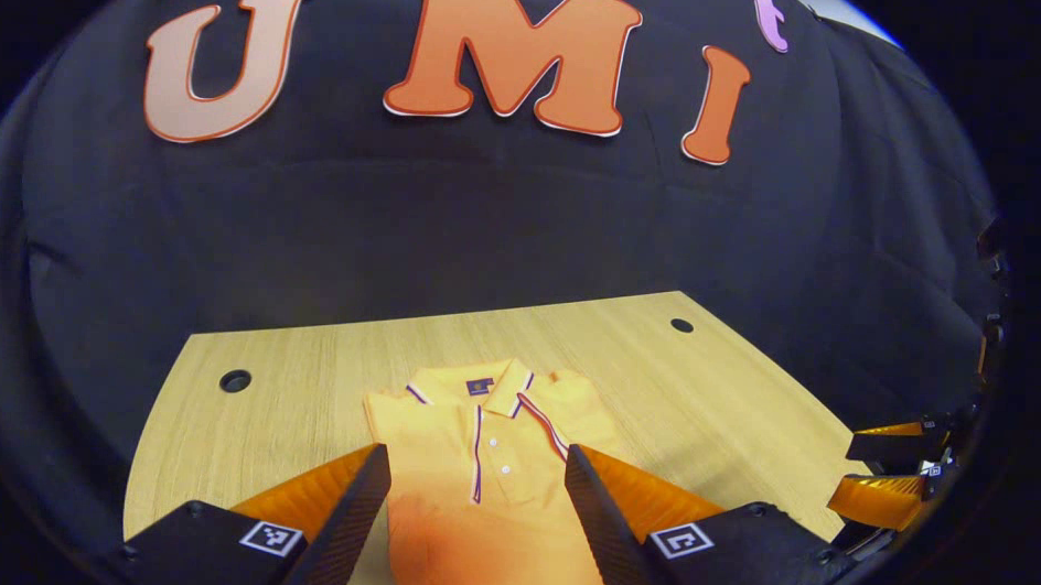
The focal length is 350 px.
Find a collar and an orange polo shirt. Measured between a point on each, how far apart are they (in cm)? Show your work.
Collar: at (437, 387), depth ≈ 47.9 cm
Orange polo shirt: at (505, 524), depth ≈ 29.5 cm
Difference across the image ≈ 15.1 cm
Depth difference = 47.9 - 29.5 = 18.4 cm
Distance = sqrt(difference across the image^2 + depth difference^2) = sqrt(15.1^2 + 18.4^2) = 23.8 cm
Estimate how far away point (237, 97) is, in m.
0.319
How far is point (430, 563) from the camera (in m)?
0.247
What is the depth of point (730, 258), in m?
0.721
